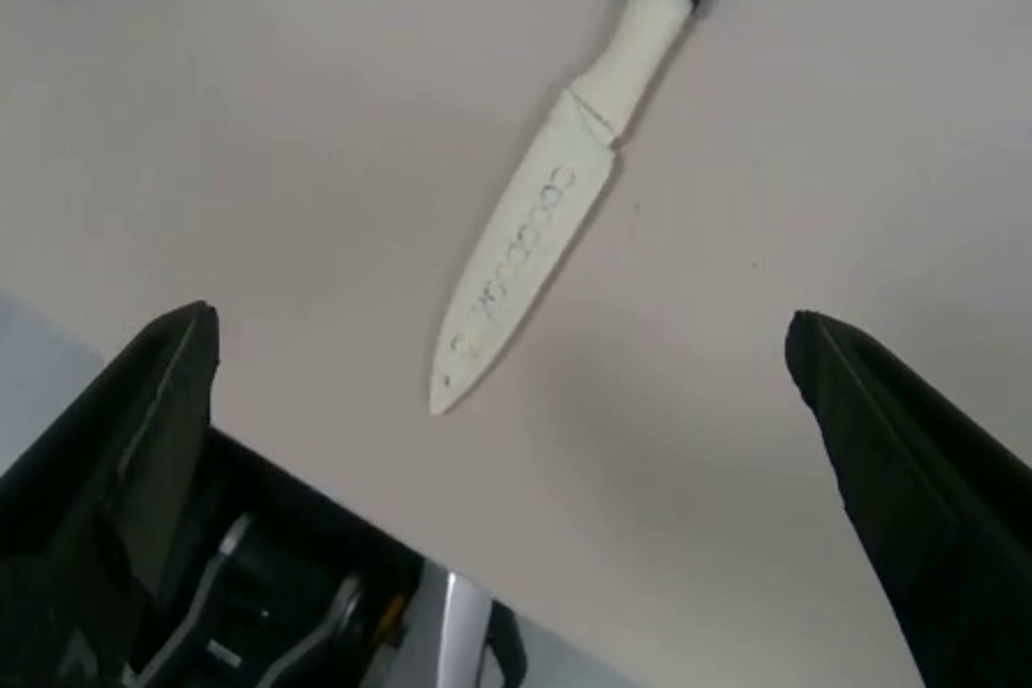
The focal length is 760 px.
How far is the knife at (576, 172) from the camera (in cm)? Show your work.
Real size ≈ 2.8 cm
Endpoints: (529, 146), (603, 188)
Size in pixels = √((603 − 529)² + (188 − 146)²) = 85 px
Distance = focal length × real size / size in pixels = 760 × 2.8 / 85 = 25.0 cm
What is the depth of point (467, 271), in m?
0.251
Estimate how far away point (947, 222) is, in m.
0.232
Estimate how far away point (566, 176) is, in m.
0.245
